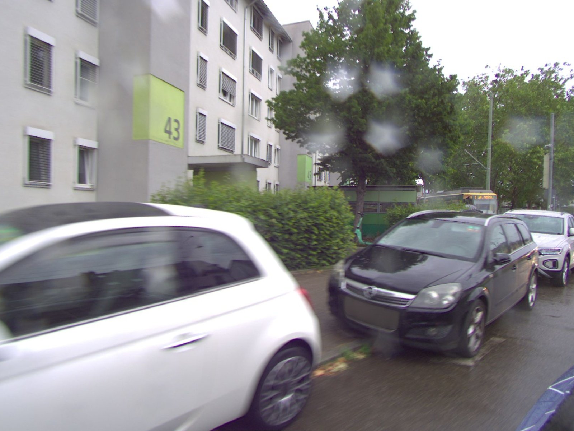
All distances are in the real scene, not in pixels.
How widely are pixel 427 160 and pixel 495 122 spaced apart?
22566 millimetres

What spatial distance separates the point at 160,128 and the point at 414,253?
31.7 feet

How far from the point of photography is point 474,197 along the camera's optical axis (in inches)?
1131

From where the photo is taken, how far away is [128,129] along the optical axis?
11351mm

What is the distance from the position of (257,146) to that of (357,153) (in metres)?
12.5

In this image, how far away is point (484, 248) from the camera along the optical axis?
4.43 m

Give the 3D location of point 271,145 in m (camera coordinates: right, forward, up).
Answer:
(-1.13, 26.00, 4.95)

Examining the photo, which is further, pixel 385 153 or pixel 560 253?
pixel 385 153

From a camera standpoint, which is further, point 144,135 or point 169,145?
point 169,145

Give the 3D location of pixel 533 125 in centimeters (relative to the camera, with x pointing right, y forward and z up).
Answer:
(2467, 3656, 873)

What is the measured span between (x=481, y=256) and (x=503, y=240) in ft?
3.29

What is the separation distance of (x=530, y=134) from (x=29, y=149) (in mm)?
39516

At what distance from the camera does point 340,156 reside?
543 inches

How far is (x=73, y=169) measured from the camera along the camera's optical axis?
11.0m

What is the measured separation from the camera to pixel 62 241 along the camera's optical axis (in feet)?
5.22

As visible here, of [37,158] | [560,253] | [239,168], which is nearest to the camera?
[560,253]

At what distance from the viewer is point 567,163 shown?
3836cm

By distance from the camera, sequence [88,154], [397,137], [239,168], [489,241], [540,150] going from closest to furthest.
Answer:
[489,241]
[88,154]
[397,137]
[239,168]
[540,150]

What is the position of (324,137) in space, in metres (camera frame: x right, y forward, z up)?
(1.30, 12.46, 2.62)

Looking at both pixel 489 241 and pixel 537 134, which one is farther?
pixel 537 134

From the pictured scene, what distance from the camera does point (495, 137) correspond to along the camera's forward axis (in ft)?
120

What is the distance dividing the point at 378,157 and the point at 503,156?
1028 inches

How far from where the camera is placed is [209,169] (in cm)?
1440
